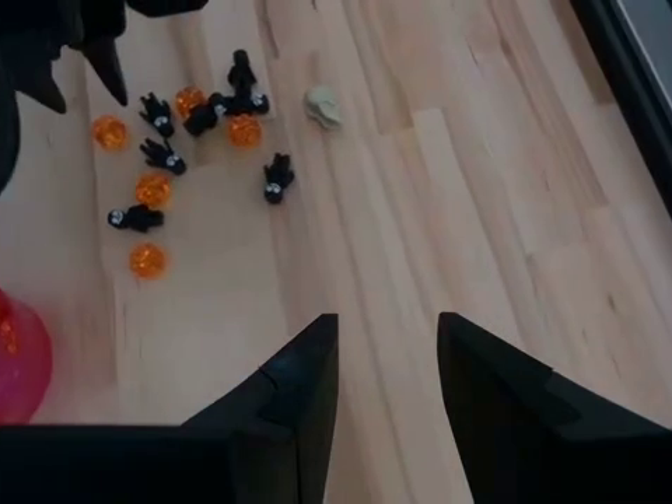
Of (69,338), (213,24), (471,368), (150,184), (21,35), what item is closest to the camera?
(471,368)

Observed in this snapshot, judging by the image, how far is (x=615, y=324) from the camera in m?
0.298

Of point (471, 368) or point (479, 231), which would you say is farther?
point (479, 231)

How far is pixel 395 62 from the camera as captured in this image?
0.356 meters

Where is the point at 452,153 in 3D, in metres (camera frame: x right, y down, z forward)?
(0.085, -0.072, 0.333)

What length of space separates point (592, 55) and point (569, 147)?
89 millimetres

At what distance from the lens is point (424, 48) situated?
0.360 meters

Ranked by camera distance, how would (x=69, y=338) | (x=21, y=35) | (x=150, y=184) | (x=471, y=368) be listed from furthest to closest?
(x=150, y=184)
(x=69, y=338)
(x=21, y=35)
(x=471, y=368)

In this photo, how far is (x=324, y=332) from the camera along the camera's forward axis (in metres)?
0.095

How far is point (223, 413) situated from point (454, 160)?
30.1 cm

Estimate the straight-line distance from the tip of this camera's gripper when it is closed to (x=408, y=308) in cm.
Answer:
19.6

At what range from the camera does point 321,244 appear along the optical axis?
1.028 ft

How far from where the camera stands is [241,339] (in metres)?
0.295

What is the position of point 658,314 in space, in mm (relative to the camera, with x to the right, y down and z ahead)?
(214, 41, 299)

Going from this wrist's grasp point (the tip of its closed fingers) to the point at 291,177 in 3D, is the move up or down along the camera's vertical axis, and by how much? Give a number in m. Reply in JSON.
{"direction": "up", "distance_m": 0.071}

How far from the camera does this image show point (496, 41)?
36.3 centimetres

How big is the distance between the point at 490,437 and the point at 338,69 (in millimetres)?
327

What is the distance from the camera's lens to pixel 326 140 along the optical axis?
33.6cm

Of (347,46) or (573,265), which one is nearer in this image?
(573,265)

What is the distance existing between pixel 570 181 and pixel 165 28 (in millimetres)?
331

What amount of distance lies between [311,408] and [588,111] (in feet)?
1.185

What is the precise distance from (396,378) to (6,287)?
0.263 meters

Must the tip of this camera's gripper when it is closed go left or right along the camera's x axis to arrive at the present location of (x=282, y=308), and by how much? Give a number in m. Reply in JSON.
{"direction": "left", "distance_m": 0.047}

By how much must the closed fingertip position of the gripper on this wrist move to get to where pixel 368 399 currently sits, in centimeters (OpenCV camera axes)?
(0.9, 7.2, 17.5)

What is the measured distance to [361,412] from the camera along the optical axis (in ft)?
0.924

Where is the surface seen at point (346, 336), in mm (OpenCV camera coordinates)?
(7, 54, 295)
